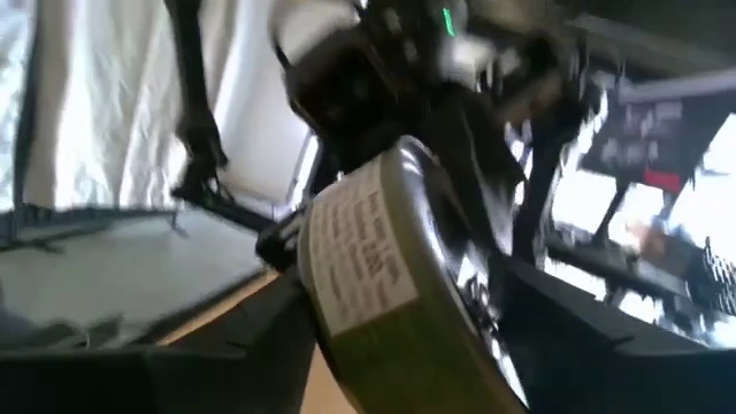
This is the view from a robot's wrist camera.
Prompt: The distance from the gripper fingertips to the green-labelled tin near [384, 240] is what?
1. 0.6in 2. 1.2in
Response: 2. 1.2in

